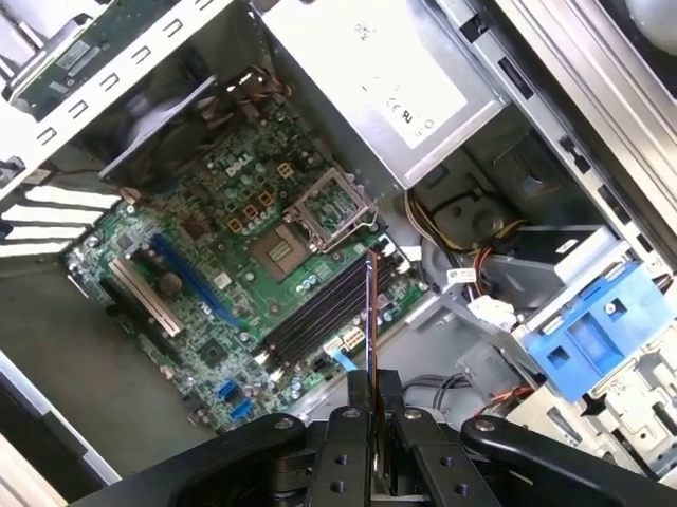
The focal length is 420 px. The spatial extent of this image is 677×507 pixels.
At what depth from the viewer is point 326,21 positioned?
23.5 cm

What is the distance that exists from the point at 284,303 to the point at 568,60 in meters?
0.282

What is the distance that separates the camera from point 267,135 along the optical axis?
0.377m

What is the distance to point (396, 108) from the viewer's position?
0.786ft

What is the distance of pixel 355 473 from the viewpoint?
0.084 m

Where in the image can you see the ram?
(370,311)

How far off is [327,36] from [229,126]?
0.112 metres

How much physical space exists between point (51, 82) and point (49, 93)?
0.42 inches

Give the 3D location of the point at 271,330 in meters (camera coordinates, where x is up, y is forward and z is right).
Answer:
(-0.066, 0.385, -0.062)

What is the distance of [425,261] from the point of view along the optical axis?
0.398 m

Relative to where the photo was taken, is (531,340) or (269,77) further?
(269,77)

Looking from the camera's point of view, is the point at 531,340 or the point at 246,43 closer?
the point at 531,340

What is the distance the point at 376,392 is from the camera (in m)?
0.147

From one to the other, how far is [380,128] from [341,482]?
0.655 ft

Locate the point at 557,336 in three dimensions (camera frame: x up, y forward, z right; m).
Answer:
(-0.045, 0.239, 0.126)

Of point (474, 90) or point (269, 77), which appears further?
point (269, 77)

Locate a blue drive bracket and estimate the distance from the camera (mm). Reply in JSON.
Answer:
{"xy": [598, 333], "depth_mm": 245}

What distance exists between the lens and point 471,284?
370mm

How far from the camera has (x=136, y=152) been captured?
24.5 cm
